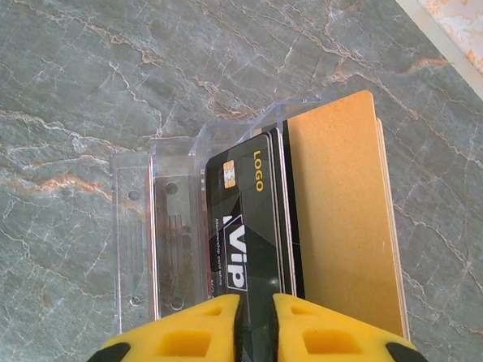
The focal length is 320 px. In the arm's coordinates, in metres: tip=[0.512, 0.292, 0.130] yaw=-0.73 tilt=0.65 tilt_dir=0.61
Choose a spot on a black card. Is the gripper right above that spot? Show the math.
Black card: pixel (246, 232)
Spot straight below the gripper: (250, 300)
Offset right in the picture ≈ -0.001 m
Offset up in the picture ≈ 0.023 m
Picture right, in the arm's axes = (cos(yaw), sin(yaw)) = (cos(-0.73), sin(-0.73)) = (0.745, -0.667)
Picture up, in the arm's axes = (-sin(yaw), cos(yaw)) = (0.667, 0.745)
Move = offset right * picture right + offset up * picture up = -0.001 * (0.745, -0.667) + 0.023 * (0.667, 0.745) = (0.015, 0.018) m
New position = tip + move = (0.512, 0.292) + (0.015, 0.018) = (0.527, 0.310) m
Length of the move = sqrt(0.015^2 + 0.018^2) = 0.023 m
Lined up (within 0.02 m)? 0.023 >= 0.02, so no
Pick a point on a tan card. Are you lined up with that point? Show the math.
Tan card: pixel (338, 217)
Spot straight below the gripper: (250, 300)
Offset right in the picture ≈ 0.024 m
Offset up in the picture ≈ 0.027 m
Picture right, in the arm's axes = (cos(yaw), sin(yaw)) = (cos(-0.73), sin(-0.73)) = (0.745, -0.667)
Picture up, in the arm's axes = (-sin(yaw), cos(yaw)) = (0.667, 0.745)
Move = offset right * picture right + offset up * picture up = 0.024 * (0.745, -0.667) + 0.027 * (0.667, 0.745) = (0.036, 0.004) m
New position = tip + move = (0.512, 0.292) + (0.036, 0.004) = (0.548, 0.296) m
Length of the move = sqrt(0.036^2 + 0.004^2) = 0.036 m
Lined up (within 0.02 m)? 0.036 >= 0.02, so no
